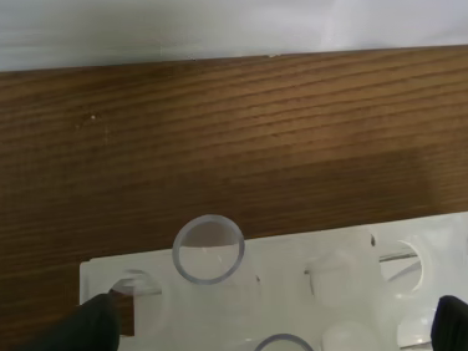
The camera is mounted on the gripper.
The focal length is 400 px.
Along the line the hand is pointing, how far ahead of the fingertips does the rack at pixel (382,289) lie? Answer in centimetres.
2.9 cm
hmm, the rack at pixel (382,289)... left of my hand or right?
right
